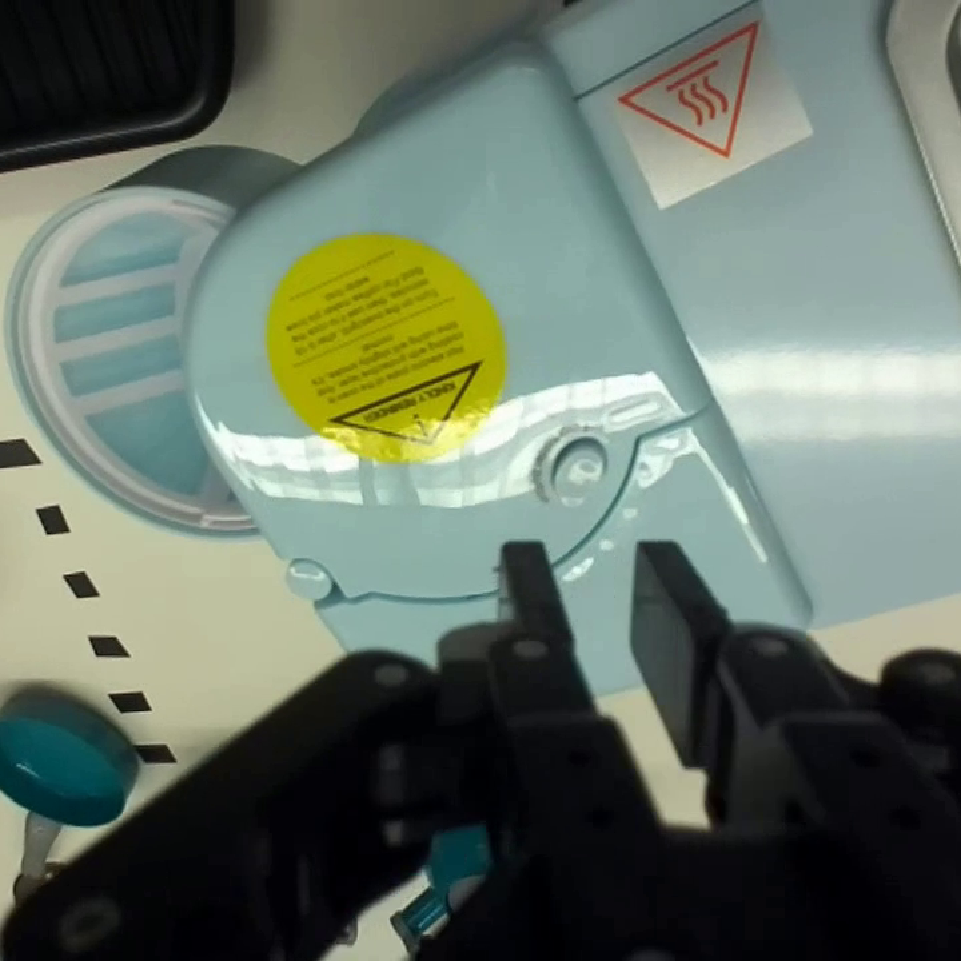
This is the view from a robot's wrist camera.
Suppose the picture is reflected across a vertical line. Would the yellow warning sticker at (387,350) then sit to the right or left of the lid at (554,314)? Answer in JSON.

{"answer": "right"}

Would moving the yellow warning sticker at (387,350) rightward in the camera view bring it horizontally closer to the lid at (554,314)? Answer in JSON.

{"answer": "yes"}

